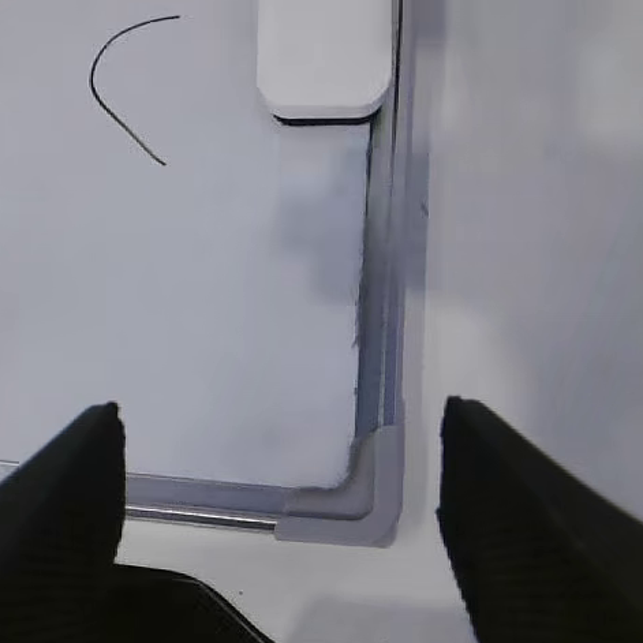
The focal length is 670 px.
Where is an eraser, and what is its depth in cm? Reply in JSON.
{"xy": [325, 56], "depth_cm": 30.1}
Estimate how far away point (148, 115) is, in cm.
33.2
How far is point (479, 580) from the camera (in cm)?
10.1
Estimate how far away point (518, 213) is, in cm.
31.4
